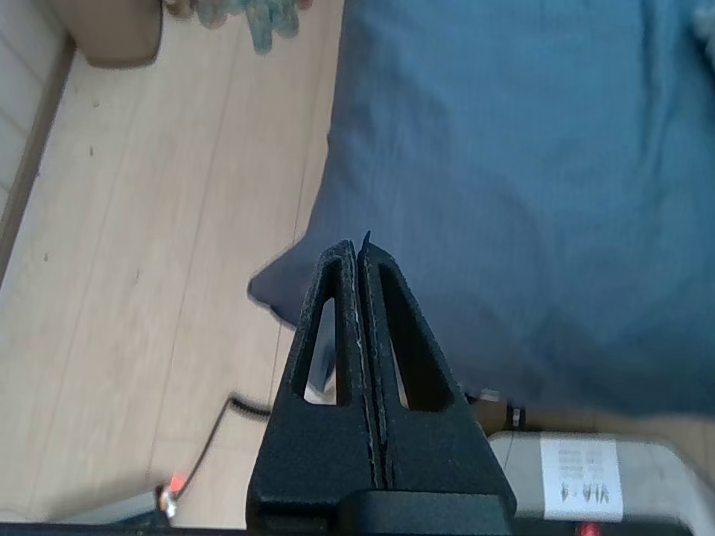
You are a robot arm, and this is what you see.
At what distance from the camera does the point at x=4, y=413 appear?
around 1022 mm

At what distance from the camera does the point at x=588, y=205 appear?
around 408 mm

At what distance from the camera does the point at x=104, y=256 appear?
around 1153 mm

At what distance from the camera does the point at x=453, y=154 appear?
around 411 mm

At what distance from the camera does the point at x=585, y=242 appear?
around 405 mm

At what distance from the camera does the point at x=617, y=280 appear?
around 409 mm

